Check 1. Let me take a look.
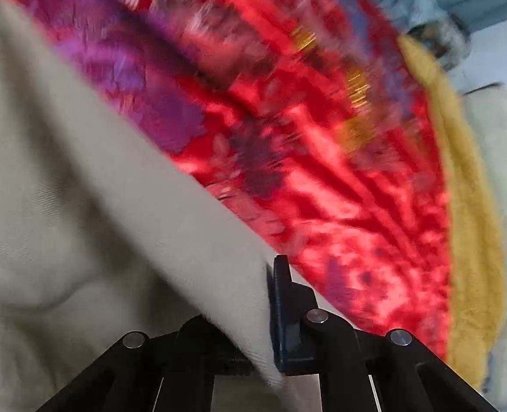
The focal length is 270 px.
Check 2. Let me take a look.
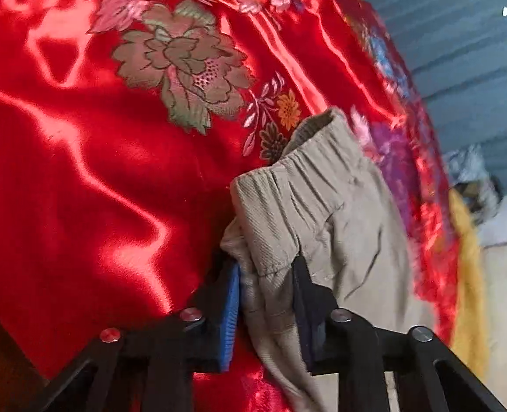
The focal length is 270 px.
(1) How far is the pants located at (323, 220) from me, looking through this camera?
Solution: It's 151 mm away.
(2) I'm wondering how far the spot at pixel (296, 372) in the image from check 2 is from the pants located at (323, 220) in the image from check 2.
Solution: ~85 mm
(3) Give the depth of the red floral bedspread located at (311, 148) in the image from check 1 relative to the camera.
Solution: The red floral bedspread located at (311, 148) in the image from check 1 sits about 247 mm away.
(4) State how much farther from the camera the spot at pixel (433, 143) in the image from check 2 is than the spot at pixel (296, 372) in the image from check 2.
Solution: 992 mm farther.
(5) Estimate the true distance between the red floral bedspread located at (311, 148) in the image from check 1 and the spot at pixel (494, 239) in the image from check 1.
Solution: About 846 mm, straight-line.
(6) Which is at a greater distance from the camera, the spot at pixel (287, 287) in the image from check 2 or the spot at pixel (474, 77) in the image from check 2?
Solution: That's the spot at pixel (474, 77) in the image from check 2.
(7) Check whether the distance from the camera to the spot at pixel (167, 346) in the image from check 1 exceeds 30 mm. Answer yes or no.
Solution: yes
